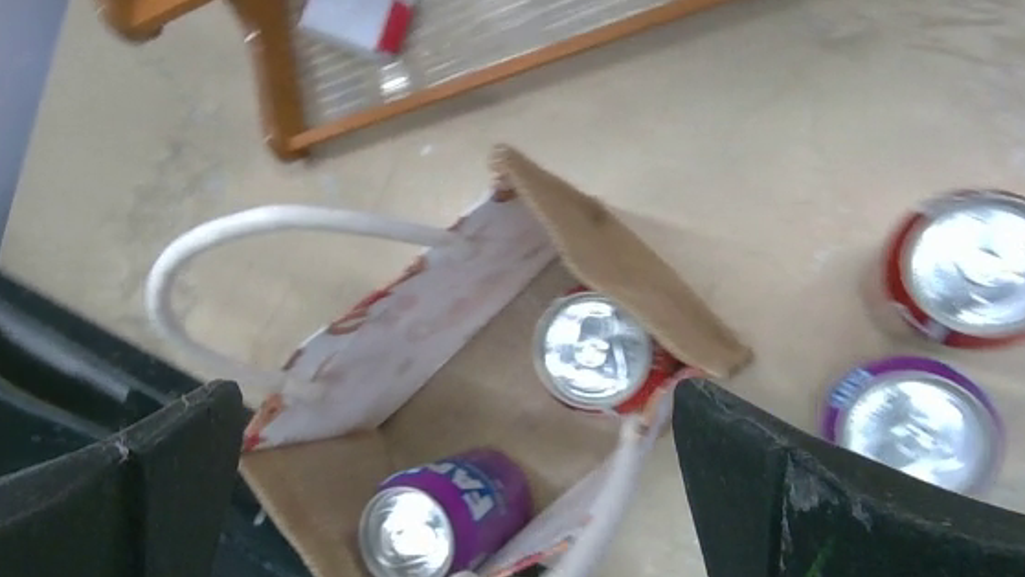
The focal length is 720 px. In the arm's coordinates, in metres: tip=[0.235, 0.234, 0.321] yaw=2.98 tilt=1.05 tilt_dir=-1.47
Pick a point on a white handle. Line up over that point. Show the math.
White handle: pixel (263, 221)
Going straight down, the gripper lands at: (634, 386)
Error right in the picture: about -0.111 m
Error up in the picture: about 0.062 m
Picture right, in the arm's axes = (cos(yaw), sin(yaw)) = (cos(2.98), sin(2.98)) = (-0.987, 0.161)
Picture up, in the arm's axes = (-sin(yaw), cos(yaw)) = (-0.161, -0.987)
Move = error right * picture right + error up * picture up = -0.111 * (-0.987, 0.161) + 0.062 * (-0.161, -0.987) = (0.100, -0.079) m
New position = tip + move = (0.235, 0.234) + (0.100, -0.079) = (0.335, 0.155) m
Distance to move = sqrt(0.100^2 + (-0.079)^2) = 0.127 m
Lined up already (within 0.02 m)? 0.127 >= 0.02, so no
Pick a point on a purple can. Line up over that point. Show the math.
Purple can: pixel (443, 515)
Going straight down, the gripper lands at: (634, 386)
Error right in the picture: about -0.097 m
Error up in the picture: about -0.063 m
Picture right, in the arm's axes = (cos(yaw), sin(yaw)) = (cos(2.98), sin(2.98)) = (-0.987, 0.161)
Picture up, in the arm's axes = (-sin(yaw), cos(yaw)) = (-0.161, -0.987)
Move = error right * picture right + error up * picture up = -0.097 * (-0.987, 0.161) + (-0.063) * (-0.161, -0.987) = (0.106, 0.047) m
New position = tip + move = (0.235, 0.234) + (0.106, 0.047) = (0.341, 0.281) m
Distance to move = sqrt(0.106^2 + 0.047^2) = 0.116 m
Lined up already (within 0.02 m)? 0.116 >= 0.02, so no
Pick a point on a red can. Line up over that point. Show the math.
Red can: pixel (957, 269)
Going straight down, the gripper lands at: (634, 386)
Error right in the picture: about 0.125 m
Error up in the picture: about 0.045 m
Picture right, in the arm's axes = (cos(yaw), sin(yaw)) = (cos(2.98), sin(2.98)) = (-0.987, 0.161)
Picture up, in the arm's axes = (-sin(yaw), cos(yaw)) = (-0.161, -0.987)
Move = error right * picture right + error up * picture up = 0.125 * (-0.987, 0.161) + 0.045 * (-0.161, -0.987) = (-0.131, -0.024) m
New position = tip + move = (0.235, 0.234) + (-0.131, -0.024) = (0.104, 0.210) m
Distance to move = sqrt((-0.131)^2 + (-0.024)^2) = 0.133 m
Lined up already (within 0.02 m)? 0.133 >= 0.02, so no
